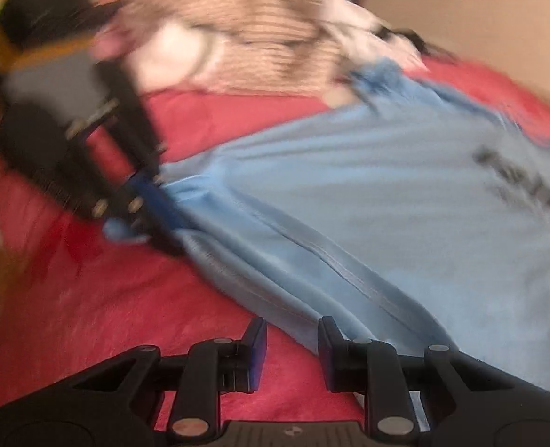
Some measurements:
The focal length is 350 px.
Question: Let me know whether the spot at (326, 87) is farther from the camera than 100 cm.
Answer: no

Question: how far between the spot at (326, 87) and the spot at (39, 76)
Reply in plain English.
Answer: The estimated distance from the spot at (39, 76) to the spot at (326, 87) is 37.0 cm.

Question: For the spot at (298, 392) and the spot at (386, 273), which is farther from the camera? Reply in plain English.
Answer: In terms of distance to the camera, between the spot at (298, 392) and the spot at (386, 273) the larger belongs to the spot at (386, 273).

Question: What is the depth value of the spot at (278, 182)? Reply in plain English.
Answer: Measured from the camera, the spot at (278, 182) is 29.3 cm away.

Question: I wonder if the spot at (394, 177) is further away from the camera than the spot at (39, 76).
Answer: yes

